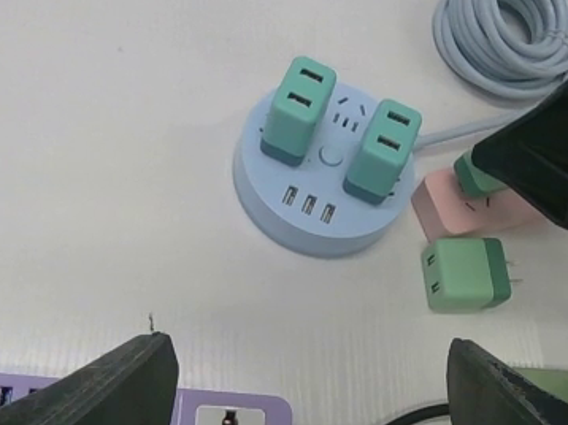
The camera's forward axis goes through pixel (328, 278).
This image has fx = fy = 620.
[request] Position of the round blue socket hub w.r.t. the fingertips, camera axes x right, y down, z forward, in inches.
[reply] [-0.5, -2.3, 8.0]
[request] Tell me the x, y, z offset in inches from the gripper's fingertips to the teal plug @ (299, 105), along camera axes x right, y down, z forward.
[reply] [-0.4, -4.2, 6.7]
